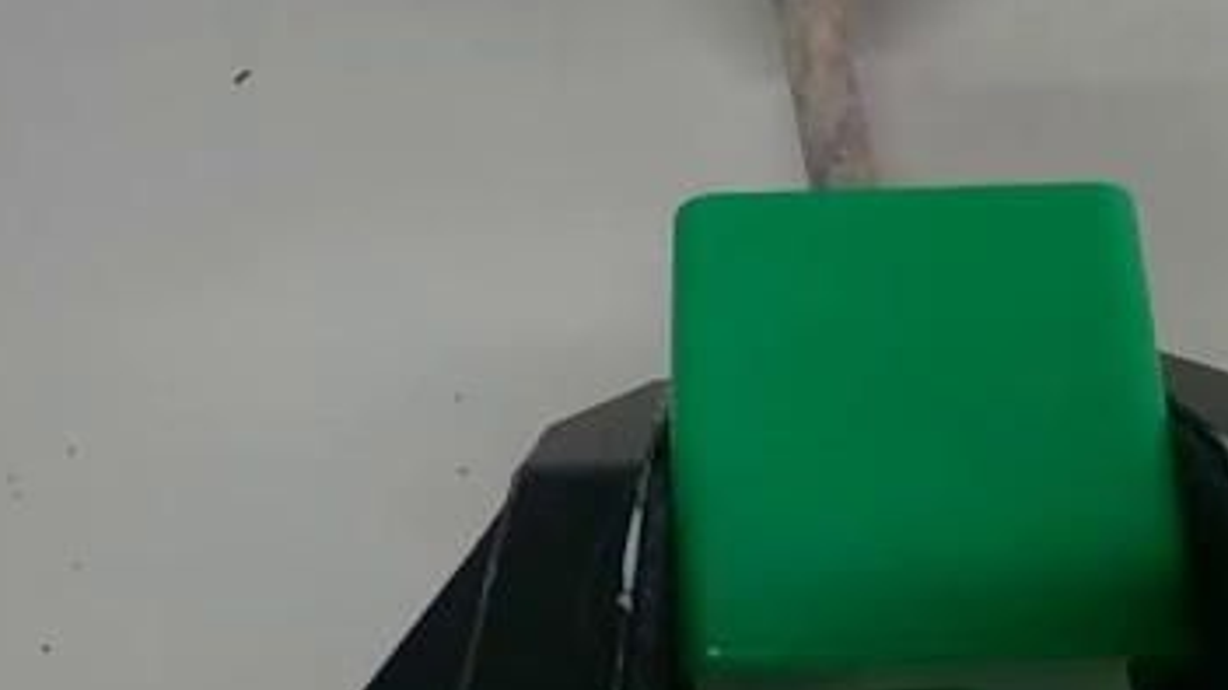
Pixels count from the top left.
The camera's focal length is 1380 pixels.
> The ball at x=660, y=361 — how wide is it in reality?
I can't spot any ball.
